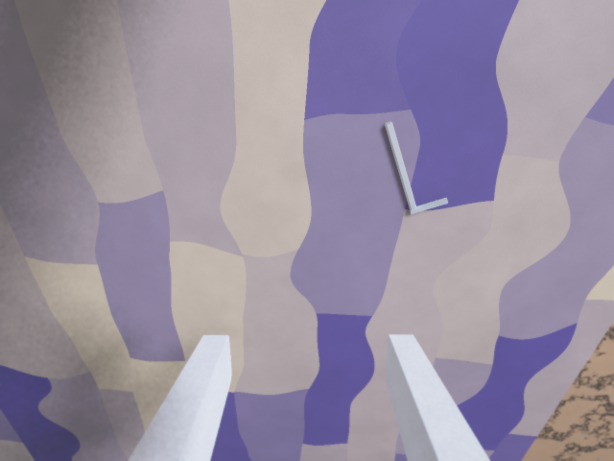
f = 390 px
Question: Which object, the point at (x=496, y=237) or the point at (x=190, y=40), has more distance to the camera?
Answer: the point at (x=496, y=237)

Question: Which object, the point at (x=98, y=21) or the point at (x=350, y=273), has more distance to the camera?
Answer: the point at (x=350, y=273)

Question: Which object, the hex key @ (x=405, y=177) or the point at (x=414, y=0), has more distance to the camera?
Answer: the hex key @ (x=405, y=177)

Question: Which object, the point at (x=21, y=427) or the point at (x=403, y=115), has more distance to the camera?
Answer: the point at (x=21, y=427)

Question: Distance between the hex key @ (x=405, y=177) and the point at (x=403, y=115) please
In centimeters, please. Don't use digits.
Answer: four centimetres

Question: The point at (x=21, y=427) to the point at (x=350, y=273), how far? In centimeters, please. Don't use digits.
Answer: forty-three centimetres

